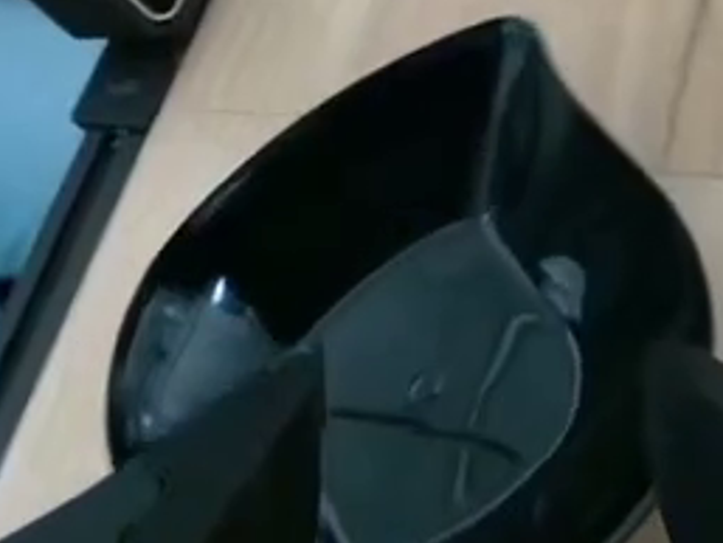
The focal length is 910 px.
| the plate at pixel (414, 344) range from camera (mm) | 145 |
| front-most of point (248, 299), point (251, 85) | point (248, 299) |
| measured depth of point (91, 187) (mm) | 205 |
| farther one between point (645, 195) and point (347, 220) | point (347, 220) |
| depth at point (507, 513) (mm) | 117 |
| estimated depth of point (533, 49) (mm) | 136 |
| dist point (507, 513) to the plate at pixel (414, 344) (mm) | 35 |
